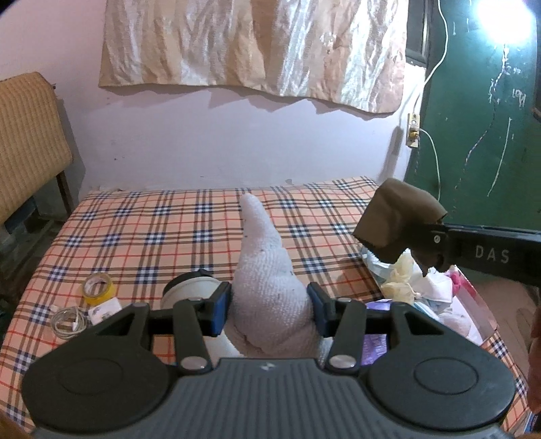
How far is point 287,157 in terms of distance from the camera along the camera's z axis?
1103 millimetres

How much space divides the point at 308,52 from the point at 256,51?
205 millimetres

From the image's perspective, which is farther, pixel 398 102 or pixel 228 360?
pixel 398 102

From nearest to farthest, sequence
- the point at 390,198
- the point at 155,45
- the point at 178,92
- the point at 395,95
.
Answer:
the point at 390,198
the point at 155,45
the point at 178,92
the point at 395,95

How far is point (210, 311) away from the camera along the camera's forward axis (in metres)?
0.102

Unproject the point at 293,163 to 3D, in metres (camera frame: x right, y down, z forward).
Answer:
(0.101, -0.302, 1.124)

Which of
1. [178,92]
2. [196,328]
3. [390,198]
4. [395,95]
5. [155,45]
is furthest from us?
[395,95]

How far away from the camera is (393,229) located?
0.177 meters

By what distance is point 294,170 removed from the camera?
1.146 metres

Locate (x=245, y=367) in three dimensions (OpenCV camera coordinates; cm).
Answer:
(-0.7, 3.5, 5.8)

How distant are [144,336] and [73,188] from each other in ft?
4.478

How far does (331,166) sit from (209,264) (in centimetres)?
89.8

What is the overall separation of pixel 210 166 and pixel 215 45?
53.6 centimetres

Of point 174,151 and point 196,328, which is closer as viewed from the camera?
point 196,328

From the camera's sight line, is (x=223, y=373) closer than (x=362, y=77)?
Yes

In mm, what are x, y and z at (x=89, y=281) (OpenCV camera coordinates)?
(-314, 89, 346)

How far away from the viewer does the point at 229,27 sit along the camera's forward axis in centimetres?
71.2

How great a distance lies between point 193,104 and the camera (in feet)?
2.957

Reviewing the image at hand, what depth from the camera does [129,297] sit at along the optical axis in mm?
354

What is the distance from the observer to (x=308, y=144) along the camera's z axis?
1.073 meters

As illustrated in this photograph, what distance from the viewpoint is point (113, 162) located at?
97.7 cm

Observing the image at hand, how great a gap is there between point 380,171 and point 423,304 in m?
1.012

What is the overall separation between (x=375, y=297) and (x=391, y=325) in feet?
1.159
